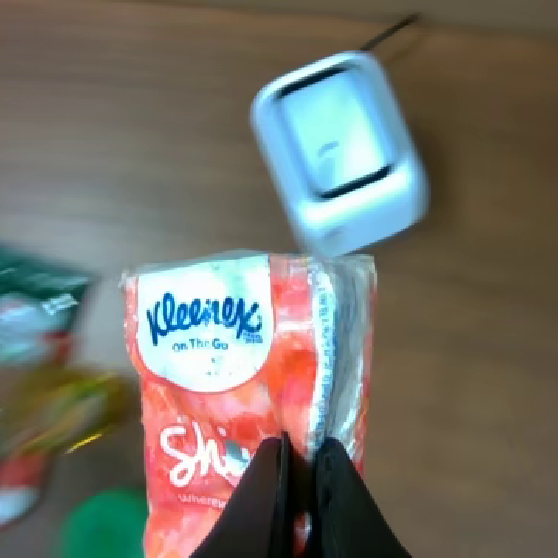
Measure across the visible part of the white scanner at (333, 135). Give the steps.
Real size ~ 13.8 cm
Edges: (305, 65), (375, 241)
Size in pixels = sqrt((375 - 305)**2 + (241 - 65)**2) = 189 px
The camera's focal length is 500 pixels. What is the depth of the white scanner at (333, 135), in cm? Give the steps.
Depth = focal length * real size / size in pixels = 500 * 13.8 / 189 = 36.5 cm
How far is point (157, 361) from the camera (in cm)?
10.8
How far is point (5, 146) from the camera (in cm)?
47.0
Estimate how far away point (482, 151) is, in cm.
41.6
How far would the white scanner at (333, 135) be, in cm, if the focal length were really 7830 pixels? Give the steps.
Depth = focal length * real size / size in pixels = 7830 * 13.8 / 189 = 571.7 cm
